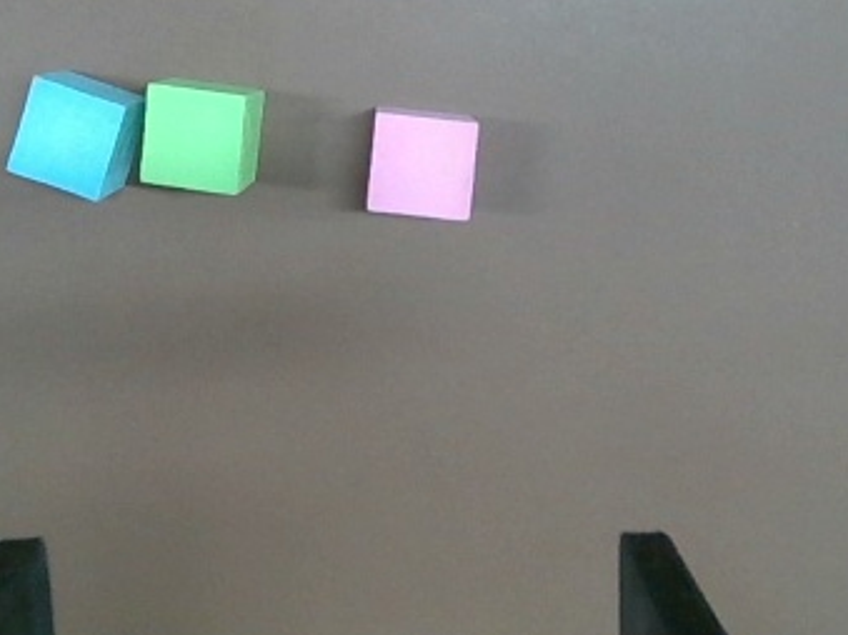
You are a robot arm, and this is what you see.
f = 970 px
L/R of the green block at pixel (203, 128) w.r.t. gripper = left
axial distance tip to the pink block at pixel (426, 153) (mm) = 421
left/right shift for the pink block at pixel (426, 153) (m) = 0.03 to the right
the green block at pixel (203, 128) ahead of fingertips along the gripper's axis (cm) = 42
